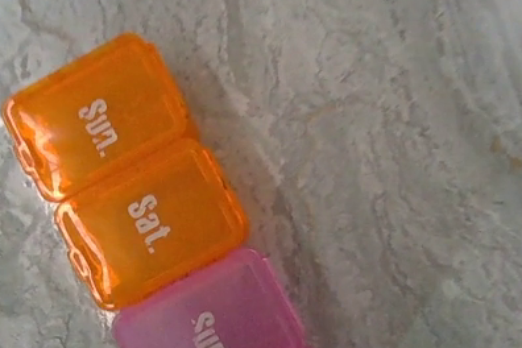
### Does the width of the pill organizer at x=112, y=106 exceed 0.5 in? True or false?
True

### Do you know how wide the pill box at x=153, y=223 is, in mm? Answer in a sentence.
To fit around the pill box at x=153, y=223, the fingers should spread 28 mm.

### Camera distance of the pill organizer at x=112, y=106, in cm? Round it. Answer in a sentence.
Seen from the camera, the pill organizer at x=112, y=106 lies at a depth of 12 cm.

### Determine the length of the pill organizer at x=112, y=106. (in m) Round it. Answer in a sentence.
The length of the pill organizer at x=112, y=106 is about 0.04 m.

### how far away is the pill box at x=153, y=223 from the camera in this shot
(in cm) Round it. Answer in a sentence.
Relative to the camera, the pill box at x=153, y=223 sits at a depth of 12 cm.

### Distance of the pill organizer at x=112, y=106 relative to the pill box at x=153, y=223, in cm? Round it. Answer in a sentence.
The distance separating the pill box at x=153, y=223 and the pill organizer at x=112, y=106 is roughly 3 cm.

